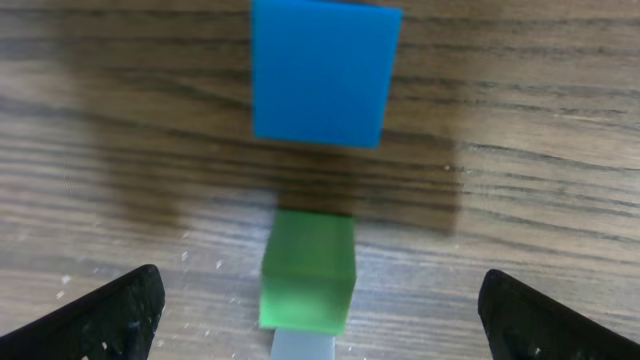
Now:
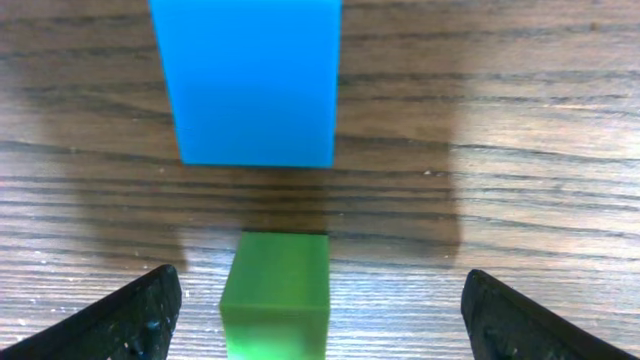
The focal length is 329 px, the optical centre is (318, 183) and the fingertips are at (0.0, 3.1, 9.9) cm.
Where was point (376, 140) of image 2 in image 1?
[406, 135]
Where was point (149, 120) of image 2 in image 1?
[211, 102]
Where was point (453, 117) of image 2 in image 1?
[474, 119]
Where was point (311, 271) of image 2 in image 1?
[339, 246]
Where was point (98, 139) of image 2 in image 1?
[164, 116]
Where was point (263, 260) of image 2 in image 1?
[297, 234]
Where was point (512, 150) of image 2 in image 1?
[524, 153]
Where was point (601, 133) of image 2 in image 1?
[603, 143]
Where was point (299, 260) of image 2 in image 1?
[329, 237]
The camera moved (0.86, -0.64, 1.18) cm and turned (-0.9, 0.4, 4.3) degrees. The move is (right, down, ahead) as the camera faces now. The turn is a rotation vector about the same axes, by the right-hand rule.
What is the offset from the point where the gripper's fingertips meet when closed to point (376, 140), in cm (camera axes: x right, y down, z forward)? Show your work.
In image 1: (406, 135)
Lens distortion: small
Without the rotation = (406, 135) rotated by (0.9, -0.4, -4.3) degrees = (400, 123)
Shift in x = 400 - 376 = 24 px
Pixels from centre = 400 - 318 = 82 px
Depth = (focal length * move right - pixels from centre * move ahead) / shift = (329 * 0.86 - 82 * 1.18) / 24 = (282.94 - 96.76) / 24 = 186.18 / 24 = 7.8 cm
Right of the camera = (x - centre x) * depth / focal length = (376 - 318) * 7.8 / 329 = 1.4 cm
Down from the camera = (y - centre y) * depth / focal length = (140 - 183) * 7.8 / 329 = -1.0 cm
Offset = (right, down, depth) - fingertips = (1.4, -1.0, 7.8) - (0.0, 3.1, 9.9) = (1.4, -4.1, -2.1) cm
Would closing now pinch that exact spot? no
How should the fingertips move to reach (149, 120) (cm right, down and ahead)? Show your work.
In image 1: (211, 102)
Lens distortion: small
Without the rotation = (211, 102) rotated by (0.9, -0.4, -4.3) degrees = (202, 105)
Shift in x = 202 - 149 = 53 px
Pixels from centre = 202 - 318 = -116 px
Depth = (focal length * move right - pixels from centre * move ahead) / shift = (329 * 0.86 - (-116) * 1.18) / 53 = (282.94 - (-136.88)) / 53 = 419.82 / 53 = 7.9 cm
Right of the camera = (x - centre x) * depth / focal length = (149 - 318) * 7.9 / 329 = -4.1 cm
Down from the camera = (y - centre y) * depth / focal length = (120 - 183) * 7.9 / 329 = -1.5 cm
Offset = (right, down, depth) - fingertips = (-4.1, -1.5, 7.9) - (0.0, 3.1, 9.9) = (-4.1, -4.6, -2.0) cm
Would closing now pinch that exact spot? no
